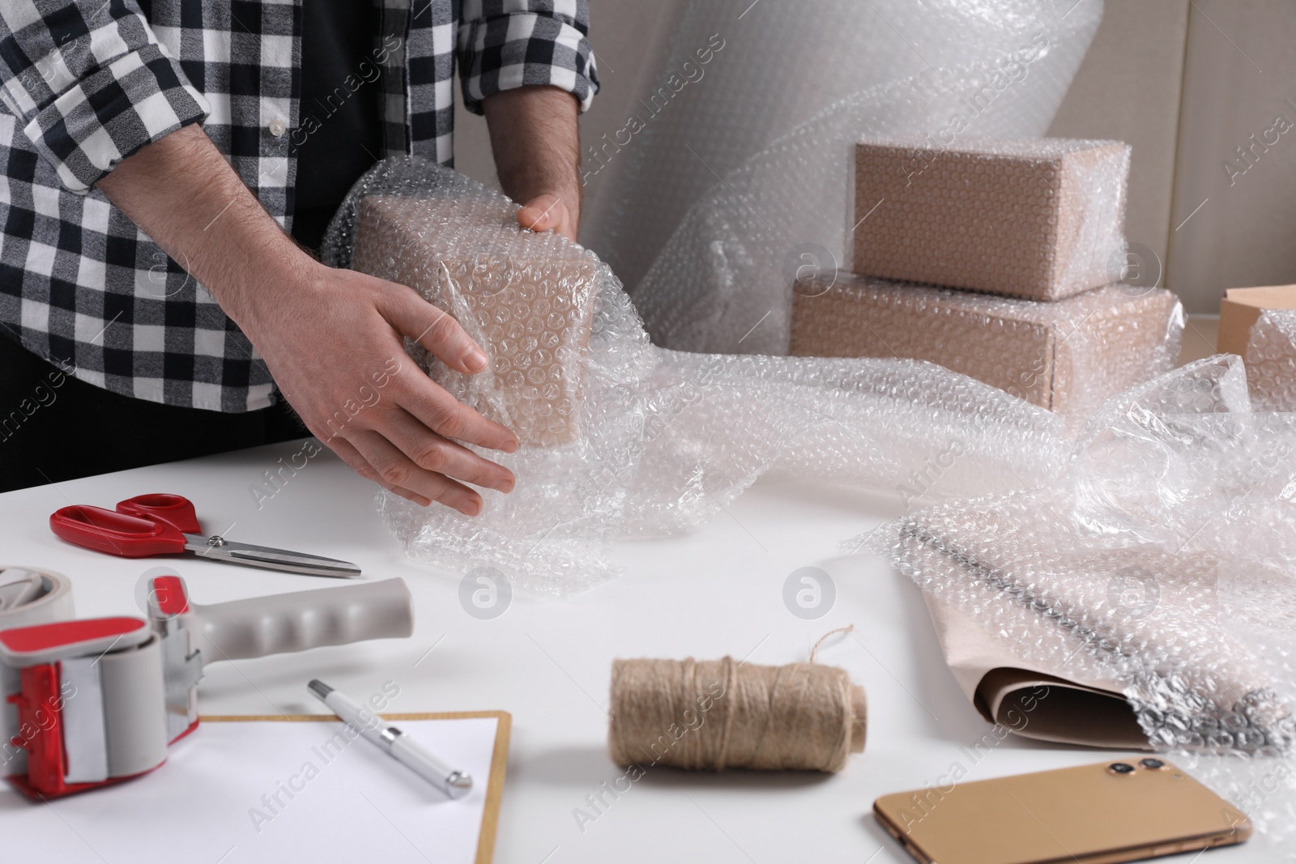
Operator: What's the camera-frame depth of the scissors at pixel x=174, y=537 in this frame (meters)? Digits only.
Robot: 0.988
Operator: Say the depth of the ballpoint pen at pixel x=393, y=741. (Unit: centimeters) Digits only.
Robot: 79.3
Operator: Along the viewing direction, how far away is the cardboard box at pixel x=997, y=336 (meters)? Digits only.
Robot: 1.220
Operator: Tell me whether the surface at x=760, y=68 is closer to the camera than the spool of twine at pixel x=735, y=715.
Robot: no
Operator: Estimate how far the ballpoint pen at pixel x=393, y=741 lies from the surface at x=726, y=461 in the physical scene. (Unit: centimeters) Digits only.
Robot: 36.8
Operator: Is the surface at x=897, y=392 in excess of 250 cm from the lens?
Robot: no
